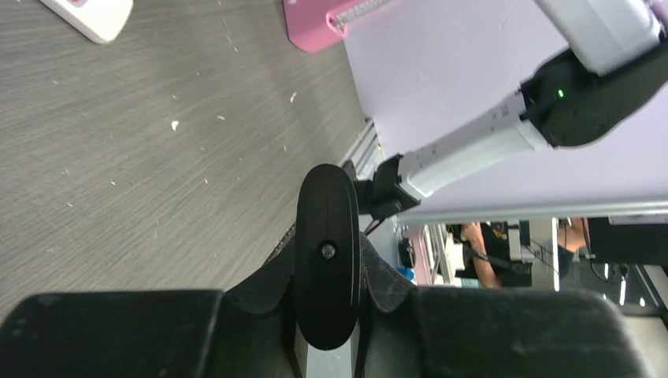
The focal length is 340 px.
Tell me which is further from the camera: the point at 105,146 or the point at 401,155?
the point at 401,155

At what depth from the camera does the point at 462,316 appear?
33 millimetres

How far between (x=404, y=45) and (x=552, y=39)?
0.909 ft

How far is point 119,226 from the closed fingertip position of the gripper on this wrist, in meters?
0.203

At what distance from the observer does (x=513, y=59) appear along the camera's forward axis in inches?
26.37

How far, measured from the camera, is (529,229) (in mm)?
989

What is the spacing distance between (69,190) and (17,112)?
57 mm

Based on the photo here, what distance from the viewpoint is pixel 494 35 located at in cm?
65.9

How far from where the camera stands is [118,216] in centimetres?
26.6

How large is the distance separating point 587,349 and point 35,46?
317mm

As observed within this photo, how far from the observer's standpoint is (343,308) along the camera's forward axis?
0.243 ft

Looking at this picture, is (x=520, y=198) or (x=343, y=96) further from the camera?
(x=520, y=198)

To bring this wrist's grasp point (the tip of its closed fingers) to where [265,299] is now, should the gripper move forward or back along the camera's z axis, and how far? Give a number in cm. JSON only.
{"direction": "back", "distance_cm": 11.0}

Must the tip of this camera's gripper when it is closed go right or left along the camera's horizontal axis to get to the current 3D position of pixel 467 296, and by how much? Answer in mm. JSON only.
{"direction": "right", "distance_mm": 17}

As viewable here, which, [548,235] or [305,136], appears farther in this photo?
[548,235]

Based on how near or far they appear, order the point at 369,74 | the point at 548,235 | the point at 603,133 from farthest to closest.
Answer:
1. the point at 548,235
2. the point at 369,74
3. the point at 603,133

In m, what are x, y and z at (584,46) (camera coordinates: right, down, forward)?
(0.234, -0.134, 0.313)

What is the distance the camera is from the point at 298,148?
52.1cm

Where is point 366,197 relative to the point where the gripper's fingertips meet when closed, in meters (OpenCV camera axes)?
(0.059, -0.006, 0.427)

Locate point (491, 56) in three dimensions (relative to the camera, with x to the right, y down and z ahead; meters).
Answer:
(0.318, -0.269, 0.680)

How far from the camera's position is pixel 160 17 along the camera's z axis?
0.317 meters

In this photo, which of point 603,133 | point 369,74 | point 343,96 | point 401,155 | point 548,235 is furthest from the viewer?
point 548,235

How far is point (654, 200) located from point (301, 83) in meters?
0.781

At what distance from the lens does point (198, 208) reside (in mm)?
339

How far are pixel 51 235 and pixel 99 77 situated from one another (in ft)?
0.408

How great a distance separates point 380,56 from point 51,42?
2.044 feet

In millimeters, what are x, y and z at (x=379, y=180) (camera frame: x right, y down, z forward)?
(73, -15, 551)
